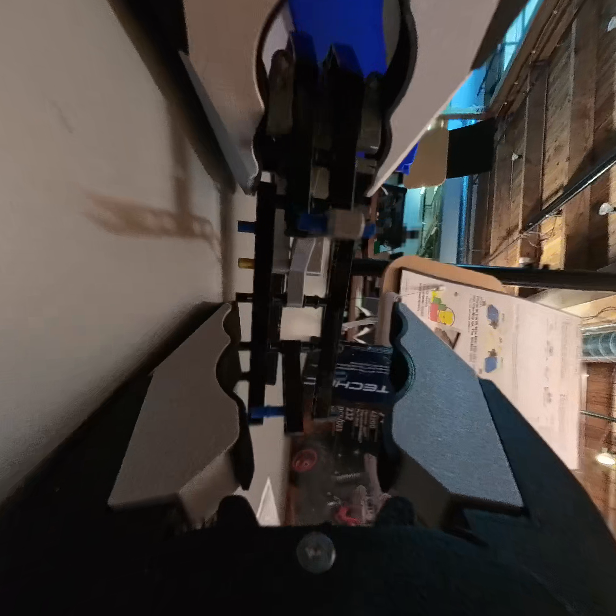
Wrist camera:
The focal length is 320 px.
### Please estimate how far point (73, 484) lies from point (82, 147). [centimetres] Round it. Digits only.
7

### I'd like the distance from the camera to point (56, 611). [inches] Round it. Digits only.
2

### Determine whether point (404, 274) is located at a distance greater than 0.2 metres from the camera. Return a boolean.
True

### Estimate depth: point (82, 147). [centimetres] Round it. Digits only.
8

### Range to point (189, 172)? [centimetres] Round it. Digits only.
12

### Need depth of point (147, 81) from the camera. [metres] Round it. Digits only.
0.09

